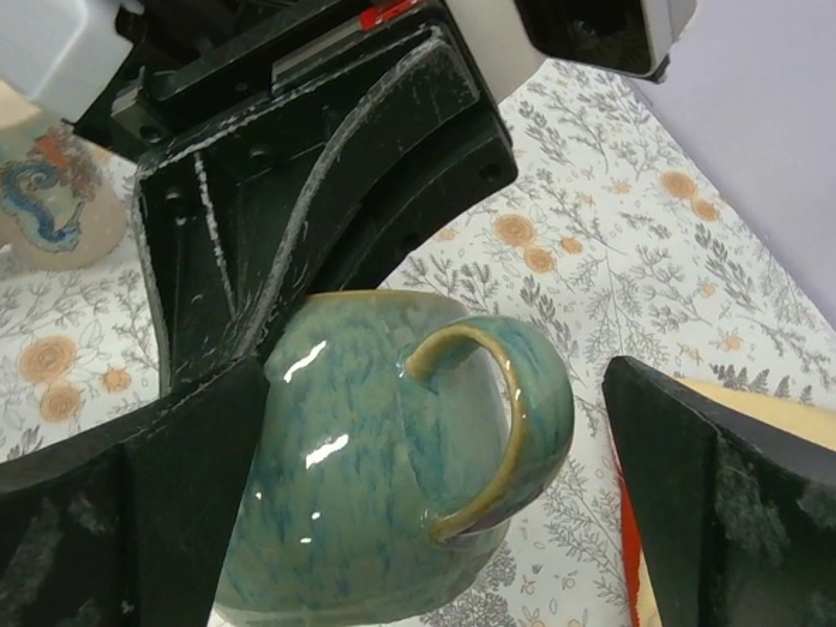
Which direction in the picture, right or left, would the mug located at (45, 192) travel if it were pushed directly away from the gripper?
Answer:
Left.
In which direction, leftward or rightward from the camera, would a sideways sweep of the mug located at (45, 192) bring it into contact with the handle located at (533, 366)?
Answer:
Rightward.
